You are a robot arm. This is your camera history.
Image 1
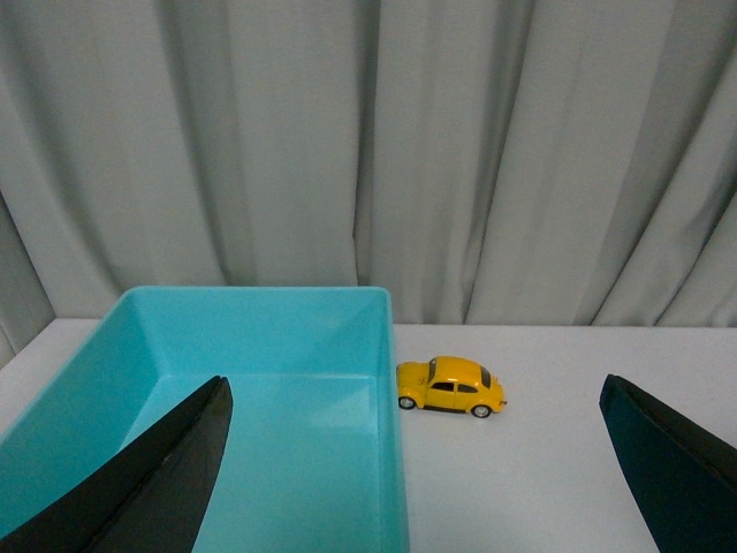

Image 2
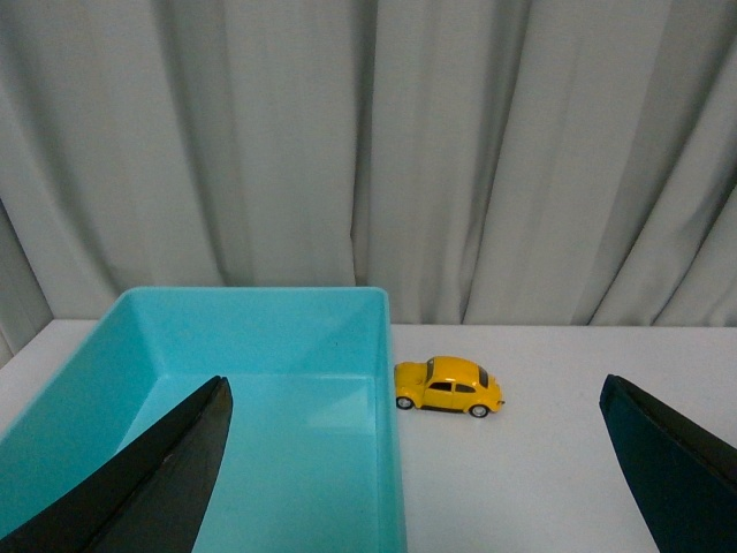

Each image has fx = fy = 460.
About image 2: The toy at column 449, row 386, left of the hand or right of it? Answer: right
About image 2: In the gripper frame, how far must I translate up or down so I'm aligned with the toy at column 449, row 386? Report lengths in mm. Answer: down 218 millimetres
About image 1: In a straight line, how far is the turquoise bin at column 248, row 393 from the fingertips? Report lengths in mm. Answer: approx. 377 millimetres
